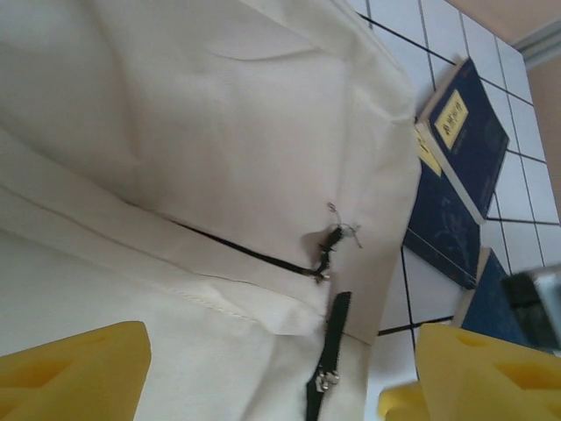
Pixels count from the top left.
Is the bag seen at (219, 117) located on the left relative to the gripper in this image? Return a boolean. True
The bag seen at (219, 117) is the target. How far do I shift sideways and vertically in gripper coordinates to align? It's 3.6 cm left and 3.3 cm up in the gripper's frame.
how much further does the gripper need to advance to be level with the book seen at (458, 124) About 31.9 cm, forward only.
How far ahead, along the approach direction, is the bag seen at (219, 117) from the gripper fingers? Roughly 13.1 cm.
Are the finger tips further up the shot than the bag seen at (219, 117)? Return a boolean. False.
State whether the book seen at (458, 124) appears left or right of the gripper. Going by the photo, right.
